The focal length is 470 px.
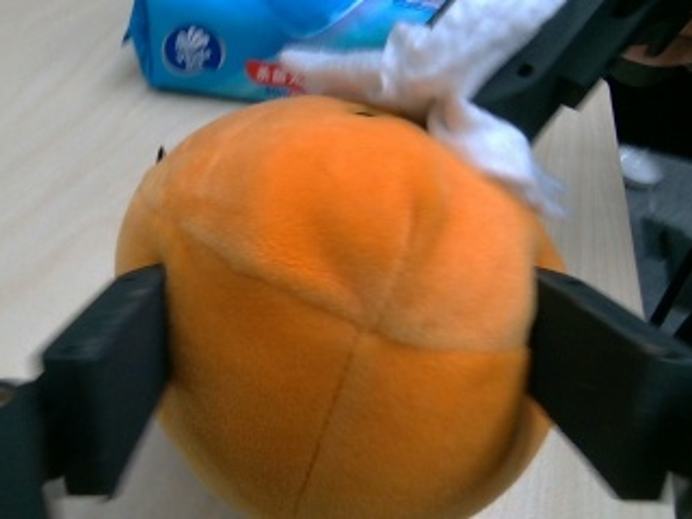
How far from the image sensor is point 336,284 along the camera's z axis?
70mm

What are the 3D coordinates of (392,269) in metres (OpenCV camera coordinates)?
(0.007, 0.001, 0.071)

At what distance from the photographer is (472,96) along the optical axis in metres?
0.09

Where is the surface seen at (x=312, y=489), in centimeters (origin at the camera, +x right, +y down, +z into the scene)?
(-0.5, 3.7, 7.4)

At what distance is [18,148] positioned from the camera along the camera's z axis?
23.3cm

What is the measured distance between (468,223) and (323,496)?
0.160 ft

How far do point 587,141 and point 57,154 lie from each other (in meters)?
0.33

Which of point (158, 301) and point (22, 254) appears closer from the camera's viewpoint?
point (158, 301)

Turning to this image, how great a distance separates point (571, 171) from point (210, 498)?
0.912 feet

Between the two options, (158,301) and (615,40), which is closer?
(158,301)

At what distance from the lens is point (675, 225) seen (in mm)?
1379

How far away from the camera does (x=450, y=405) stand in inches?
2.90

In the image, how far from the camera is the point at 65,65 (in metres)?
0.29

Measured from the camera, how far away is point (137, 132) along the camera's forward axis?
0.26 m

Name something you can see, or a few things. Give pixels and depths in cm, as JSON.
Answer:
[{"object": "wipe", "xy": [457, 74], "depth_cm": 8.9}, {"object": "ball", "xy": [351, 284], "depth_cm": 7.1}]

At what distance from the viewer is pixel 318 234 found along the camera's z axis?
71 mm

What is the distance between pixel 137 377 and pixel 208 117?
0.24 metres

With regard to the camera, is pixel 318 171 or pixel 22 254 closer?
pixel 318 171
